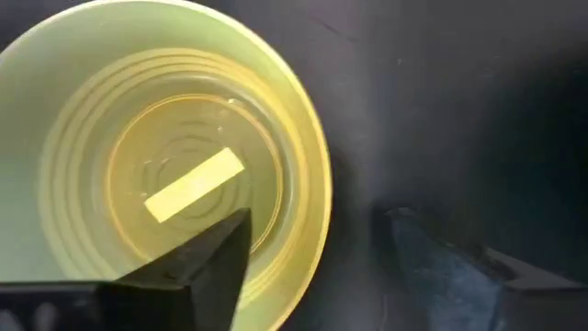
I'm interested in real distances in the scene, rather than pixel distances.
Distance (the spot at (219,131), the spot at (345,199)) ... 63 mm
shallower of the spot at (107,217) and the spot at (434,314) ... The spot at (434,314)
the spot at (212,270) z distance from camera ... 70 mm
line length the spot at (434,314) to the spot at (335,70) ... 99 mm
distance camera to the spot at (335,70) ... 130 mm
